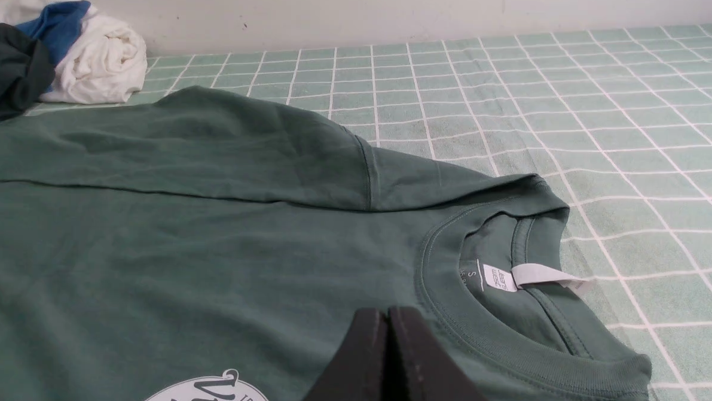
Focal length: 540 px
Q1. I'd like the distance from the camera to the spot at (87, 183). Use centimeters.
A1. Somewhere near 47.0 cm.

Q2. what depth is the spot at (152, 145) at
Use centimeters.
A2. Depth: 51.2 cm.

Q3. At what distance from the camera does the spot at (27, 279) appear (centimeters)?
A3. Its depth is about 37.3 cm.

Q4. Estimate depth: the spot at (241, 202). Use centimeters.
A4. 43.1 cm, roughly.

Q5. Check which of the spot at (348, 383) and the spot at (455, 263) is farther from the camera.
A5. Farther: the spot at (455, 263)

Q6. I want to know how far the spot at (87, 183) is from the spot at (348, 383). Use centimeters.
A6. Somewhere around 45.0 cm.

